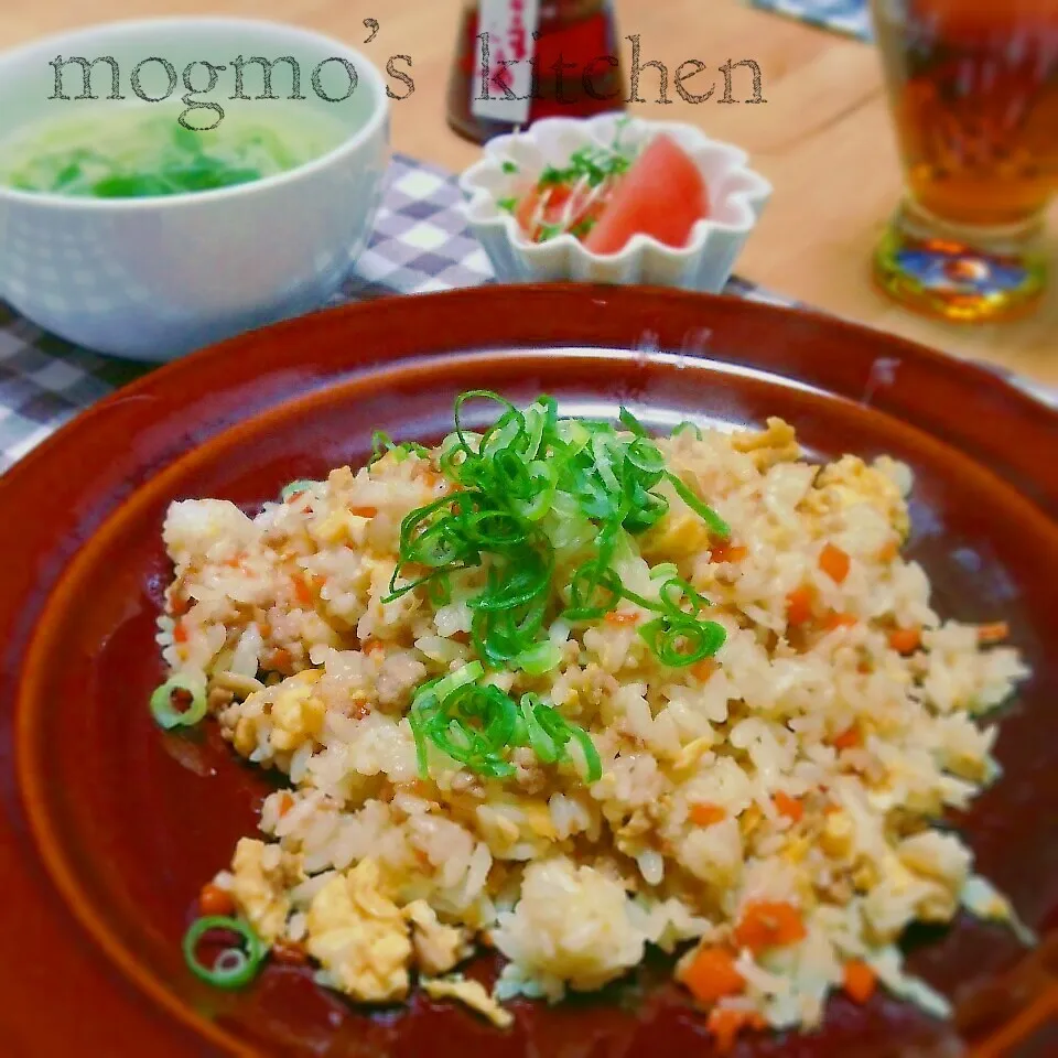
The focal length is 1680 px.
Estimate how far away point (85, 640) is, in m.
0.343
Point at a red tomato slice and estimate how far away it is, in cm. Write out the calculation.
Location: (652, 200)
Opposite edges: (593, 252), (693, 163)
Span in the image = sqrt((693 - 593)^2 + (252 - 163)^2) = 134 px
Actual span: about 3.7 cm
Distance = focal length * actual span / span in the image = 1680 * 3.7 / 134 = 46.4 cm
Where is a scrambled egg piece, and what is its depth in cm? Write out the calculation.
Location: (360, 936)
Opposite edges: (341, 875), (381, 1002)
Span in the image = sqrt((381 - 341)^2 + (1002 - 875)^2) = 133 px
Actual span: about 2.4 cm
Distance = focal length * actual span / span in the image = 1680 * 2.4 / 133 = 30.3 cm
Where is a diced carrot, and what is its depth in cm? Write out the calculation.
Location: (768, 925)
Opposite edges: (735, 931), (801, 920)
Span in the image = sqrt((801 - 735)^2 + (931 - 920)^2) = 67 px
Actual span: about 1.2 cm
Distance = focal length * actual span / span in the image = 1680 * 1.2 / 67 = 30.1 cm
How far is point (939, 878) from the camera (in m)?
0.305
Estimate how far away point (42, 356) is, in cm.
46.6
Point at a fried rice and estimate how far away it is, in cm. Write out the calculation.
Location: (687, 756)
Opposite edges: (211, 710), (997, 769)
Span in the image = sqrt((997 - 211)^2 + (769 - 710)^2) = 788 px
Actual span: about 15.6 cm
Distance = focal length * actual span / span in the image = 1680 * 15.6 / 788 = 33.3 cm
